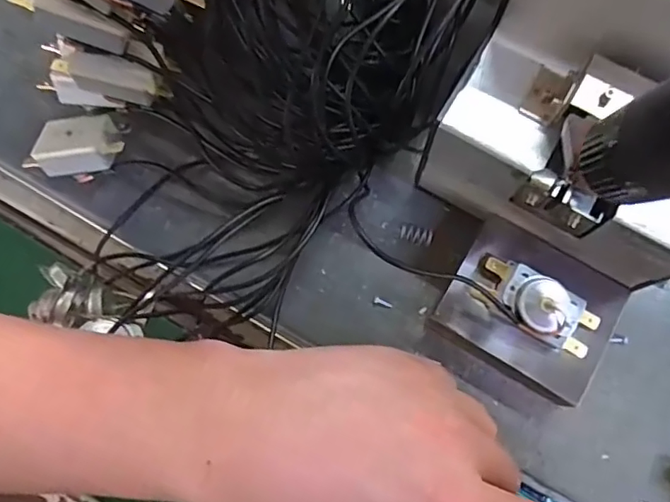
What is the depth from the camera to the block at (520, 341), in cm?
29.2
